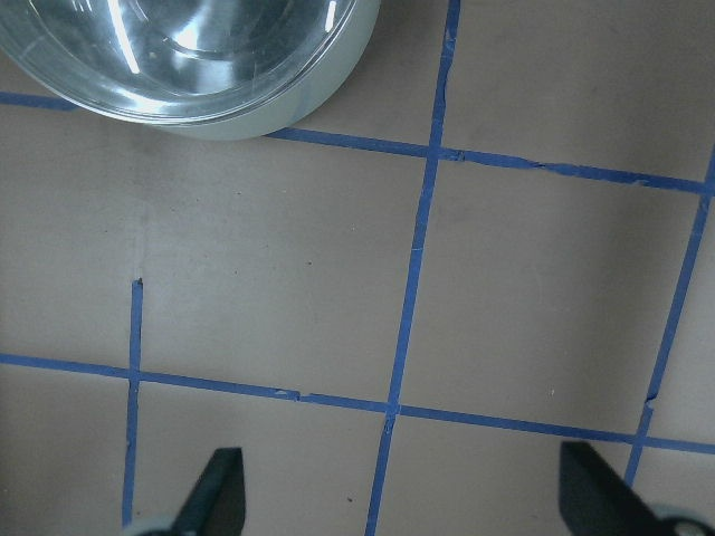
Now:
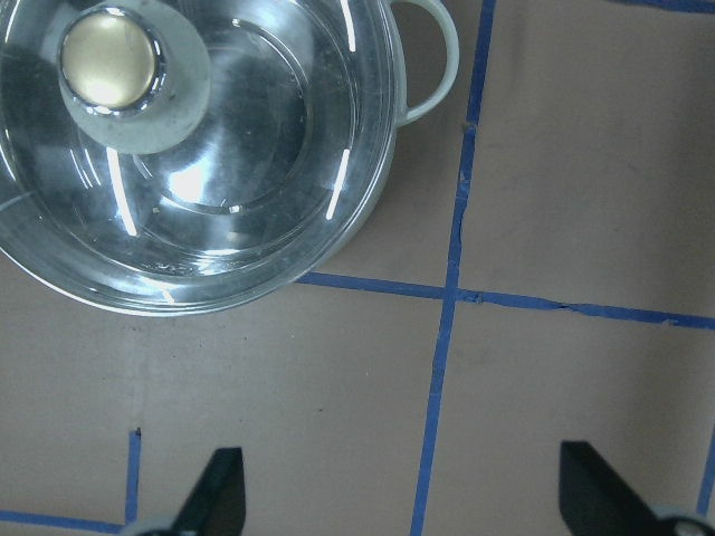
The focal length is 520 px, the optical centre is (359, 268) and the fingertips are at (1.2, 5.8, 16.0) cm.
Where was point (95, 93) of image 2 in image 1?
out of view
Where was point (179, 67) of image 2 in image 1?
out of view
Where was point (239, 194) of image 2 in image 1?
[233, 41]
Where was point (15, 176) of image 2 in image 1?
out of view
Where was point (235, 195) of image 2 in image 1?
[228, 42]
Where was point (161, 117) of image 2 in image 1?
out of view
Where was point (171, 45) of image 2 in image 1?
out of view
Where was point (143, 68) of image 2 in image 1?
out of view
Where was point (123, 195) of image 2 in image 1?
[124, 34]
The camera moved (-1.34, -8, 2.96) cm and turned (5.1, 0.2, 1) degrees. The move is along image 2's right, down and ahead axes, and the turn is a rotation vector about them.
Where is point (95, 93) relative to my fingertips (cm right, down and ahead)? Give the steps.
Match in image 1: out of view, so can't triangulate
Depth by eye ≈ 21.3 cm
Right of the camera = (x − centre x) × depth ÷ focal length = (95 − 359) × 21.3 ÷ 520 = -10.8 cm
Down from the camera = (y − centre y) × depth ÷ focal length = (93 − 268) × 21.3 ÷ 520 = -7.2 cm
Offset = (right, down, depth) − fingertips = (-10.8, -7.2, 21.3) − (1.2, 5.8, 16.0) = (-12.0, -13.0, 5.3) cm
Between the fingers? no
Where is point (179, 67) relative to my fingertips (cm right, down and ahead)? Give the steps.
Match in image 1: out of view, so can't triangulate
Depth by eye ≈ 23.3 cm
Right of the camera = (x − centre x) × depth ÷ focal length = (179 − 359) × 23.3 ÷ 520 = -8.1 cm
Down from the camera = (y − centre y) × depth ÷ focal length = (67 − 268) × 23.3 ÷ 520 = -9.0 cm
Offset = (right, down, depth) − fingertips = (-8.1, -9.0, 23.3) − (1.2, 5.8, 16.0) = (-9.3, -14.8, 7.3) cm
Between the fingers? no
